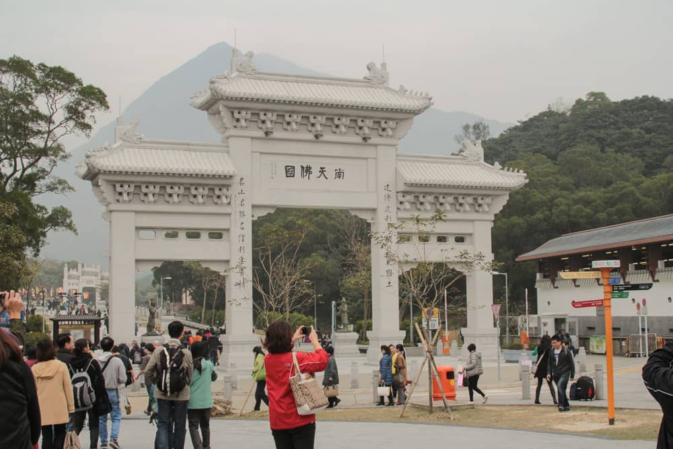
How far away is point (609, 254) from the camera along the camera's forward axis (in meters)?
41.9

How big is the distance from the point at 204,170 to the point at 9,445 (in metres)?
24.3

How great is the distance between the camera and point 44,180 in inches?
1592

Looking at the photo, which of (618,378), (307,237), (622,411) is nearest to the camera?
(622,411)

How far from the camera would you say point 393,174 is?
32.4m

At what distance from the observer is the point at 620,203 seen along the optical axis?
6022 cm

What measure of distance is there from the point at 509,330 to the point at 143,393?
34.6 meters

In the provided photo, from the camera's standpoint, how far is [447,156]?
33.6 m

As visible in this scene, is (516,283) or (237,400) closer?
(237,400)

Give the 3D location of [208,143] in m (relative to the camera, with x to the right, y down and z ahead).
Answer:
(-4.70, -2.96, 30.09)

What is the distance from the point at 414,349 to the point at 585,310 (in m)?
8.75

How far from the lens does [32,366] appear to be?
31.9 ft

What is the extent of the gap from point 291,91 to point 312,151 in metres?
2.41

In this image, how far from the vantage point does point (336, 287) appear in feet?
230

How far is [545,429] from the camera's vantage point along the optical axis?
13.9 metres

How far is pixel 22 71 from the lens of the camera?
37688 millimetres

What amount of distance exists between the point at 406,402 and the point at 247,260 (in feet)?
48.1

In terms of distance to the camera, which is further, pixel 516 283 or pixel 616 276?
pixel 516 283

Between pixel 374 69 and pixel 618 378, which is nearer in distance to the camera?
pixel 618 378

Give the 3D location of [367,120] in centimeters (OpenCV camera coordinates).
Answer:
(122, -405, 3206)

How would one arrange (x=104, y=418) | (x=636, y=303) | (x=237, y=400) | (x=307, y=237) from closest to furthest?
(x=104, y=418)
(x=237, y=400)
(x=636, y=303)
(x=307, y=237)

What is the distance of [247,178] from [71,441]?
20.3 metres

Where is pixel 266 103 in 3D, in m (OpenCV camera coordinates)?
(-2.58, -4.45, 30.17)
